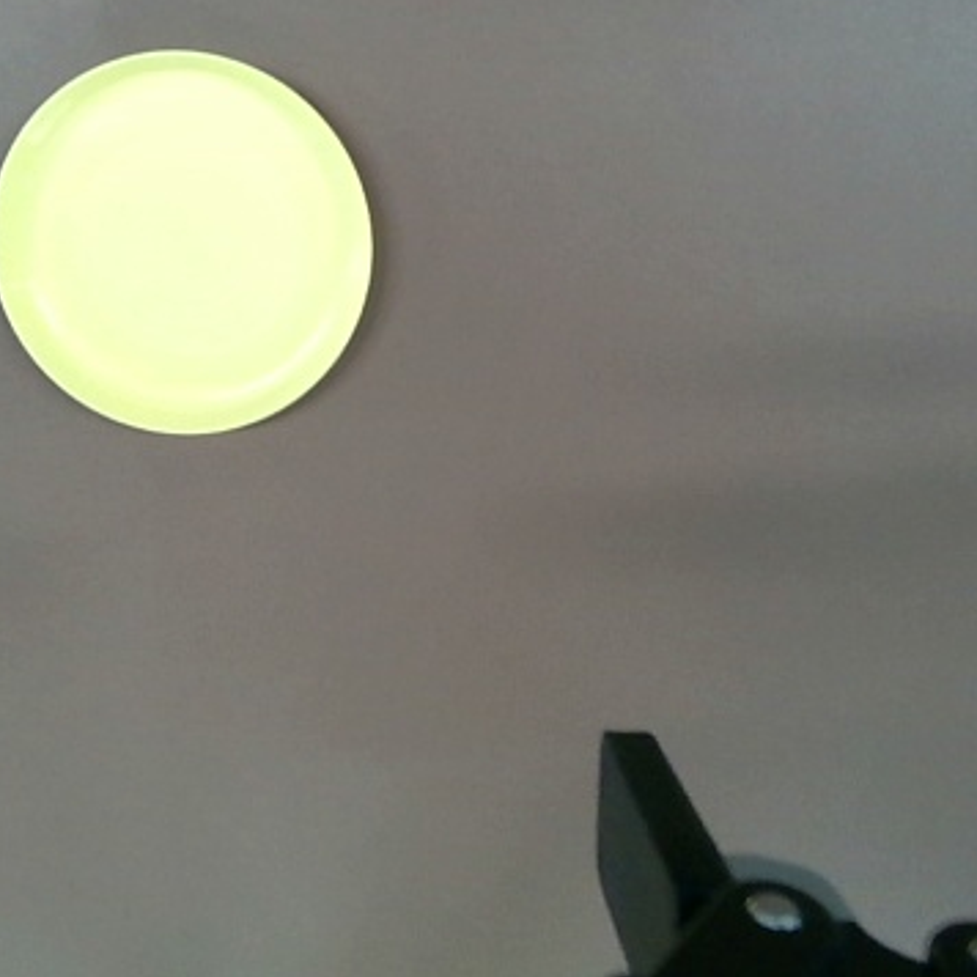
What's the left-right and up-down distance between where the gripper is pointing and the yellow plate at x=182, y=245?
7.7 cm left, 8.0 cm up

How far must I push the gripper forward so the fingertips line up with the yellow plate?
37.0 cm

